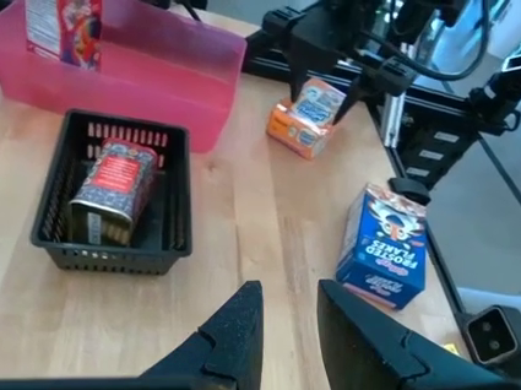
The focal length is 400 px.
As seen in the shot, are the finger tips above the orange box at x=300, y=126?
No.
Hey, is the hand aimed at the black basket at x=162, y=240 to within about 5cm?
no
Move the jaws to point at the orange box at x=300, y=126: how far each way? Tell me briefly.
Shift it 5cm to the right and 0cm up.
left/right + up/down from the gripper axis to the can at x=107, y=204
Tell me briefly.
You'd move 11cm to the left and 3cm down.
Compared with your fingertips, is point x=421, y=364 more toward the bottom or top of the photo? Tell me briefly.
Point x=421, y=364 is nearer the bottom of the photo than the fingertips.
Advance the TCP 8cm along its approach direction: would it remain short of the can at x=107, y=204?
yes
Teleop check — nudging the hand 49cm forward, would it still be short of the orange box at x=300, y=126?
no
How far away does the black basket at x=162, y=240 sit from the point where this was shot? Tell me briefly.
I'd say 36cm.
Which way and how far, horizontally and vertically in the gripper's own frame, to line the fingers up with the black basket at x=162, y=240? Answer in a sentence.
It's 9cm to the left and 8cm down in the gripper's frame.
